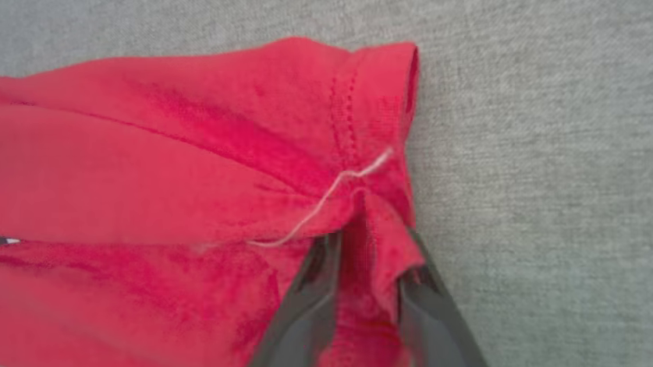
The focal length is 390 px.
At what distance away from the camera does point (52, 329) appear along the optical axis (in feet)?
0.507

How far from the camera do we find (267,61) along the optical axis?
0.108m

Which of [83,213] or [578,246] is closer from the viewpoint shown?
[578,246]

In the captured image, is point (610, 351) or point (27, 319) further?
point (27, 319)

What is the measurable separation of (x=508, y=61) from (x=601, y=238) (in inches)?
1.85

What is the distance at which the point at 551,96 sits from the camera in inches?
3.45

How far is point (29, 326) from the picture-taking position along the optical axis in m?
0.161

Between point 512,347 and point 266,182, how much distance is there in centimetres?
7.7

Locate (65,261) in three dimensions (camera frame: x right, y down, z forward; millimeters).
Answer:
(-104, 31, 157)

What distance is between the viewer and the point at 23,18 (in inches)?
7.57

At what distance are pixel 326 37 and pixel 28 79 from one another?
0.128m

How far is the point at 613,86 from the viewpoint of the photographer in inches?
3.23

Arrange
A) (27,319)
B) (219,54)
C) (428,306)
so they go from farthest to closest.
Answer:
1. (27,319)
2. (219,54)
3. (428,306)

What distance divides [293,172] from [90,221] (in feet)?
0.263

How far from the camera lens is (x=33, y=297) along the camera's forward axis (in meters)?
0.155

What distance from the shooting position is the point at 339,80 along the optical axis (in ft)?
0.313

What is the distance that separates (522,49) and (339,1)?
5.3 centimetres

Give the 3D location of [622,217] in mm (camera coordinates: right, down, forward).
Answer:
(66, 8, 80)

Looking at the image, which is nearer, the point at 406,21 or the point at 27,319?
the point at 406,21

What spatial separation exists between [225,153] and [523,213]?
85mm

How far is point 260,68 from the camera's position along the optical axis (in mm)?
108

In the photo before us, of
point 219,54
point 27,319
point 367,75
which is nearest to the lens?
point 367,75

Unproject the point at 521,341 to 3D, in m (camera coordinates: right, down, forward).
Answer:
(0.048, 0.039, 0.089)
